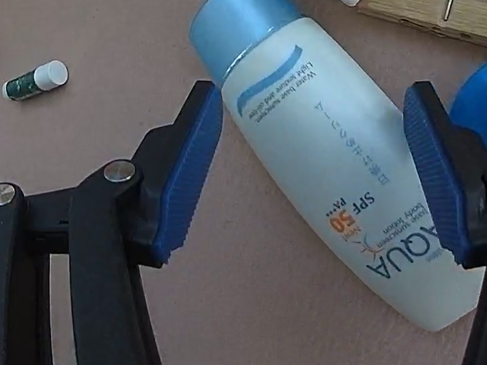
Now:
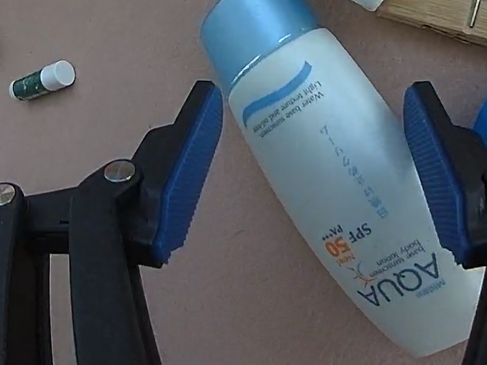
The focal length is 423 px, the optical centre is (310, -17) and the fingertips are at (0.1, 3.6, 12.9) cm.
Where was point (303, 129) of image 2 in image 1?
[298, 108]
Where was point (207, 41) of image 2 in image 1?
[196, 38]
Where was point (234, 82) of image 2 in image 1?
[227, 73]
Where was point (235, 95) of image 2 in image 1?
[229, 86]
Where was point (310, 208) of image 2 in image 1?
[308, 186]
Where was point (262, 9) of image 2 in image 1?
[248, 6]
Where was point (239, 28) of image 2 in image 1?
[227, 25]
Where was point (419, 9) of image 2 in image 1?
[396, 4]
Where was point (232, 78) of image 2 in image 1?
[224, 70]
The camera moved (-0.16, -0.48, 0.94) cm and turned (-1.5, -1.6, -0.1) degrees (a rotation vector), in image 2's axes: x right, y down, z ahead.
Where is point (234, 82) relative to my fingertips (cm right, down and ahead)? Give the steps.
Same point in image 1: (227, 73)
Lens distortion: small
Corrected for the turn = (227, 73) rotated by (1.5, 1.6, 0.1) degrees = (239, 61)
Disparity in y = 61 - 82 = -21 px
Pixels from centre = 61 - (-17) = 78 px
Depth = (focal length * move down - pixels from centre * move ahead) / disparity = (423 * (-0.48) - 78 * 0.94) / (-21) = (-203.04 - 73.32) / (-21) = -276.36 / (-21) = 13.2 cm
Right of the camera = (x - centre x) * depth / focal length = (234 - 310) * 13.2 / 423 = -2.4 cm
Down from the camera = (y - centre y) * depth / focal length = (82 - (-17)) * 13.2 / 423 = 3.1 cm
From the fingertips = (right, down, depth) - fingertips = (-2.4, 3.1, 13.2) - (0.1, 3.6, 12.9) = (-2.5, -0.5, 0.3) cm
Between the fingers? maybe
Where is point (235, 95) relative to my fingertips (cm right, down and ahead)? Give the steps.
Same point in image 1: (229, 86)
Lens distortion: small
Corrected for the turn = (229, 86) rotated by (1.5, 1.6, 0.1) degrees = (241, 74)
Disparity in y = 74 - 95 = -21 px
Pixels from centre = 74 - (-17) = 91 px
Depth = (focal length * move down - pixels from centre * move ahead) / disparity = (423 * (-0.48) - 91 * 0.94) / (-21) = (-203.04 - 85.54) / (-21) = -288.58 / (-21) = 13.7 cm
Right of the camera ~ -2.5 cm
Down from the camera ~ 3.8 cm
From the fingertips = (right, down, depth) - fingertips = (-2.5, 3.8, 13.7) - (0.1, 3.6, 12.9) = (-2.6, 0.2, 0.8) cm
Between the fingers? maybe
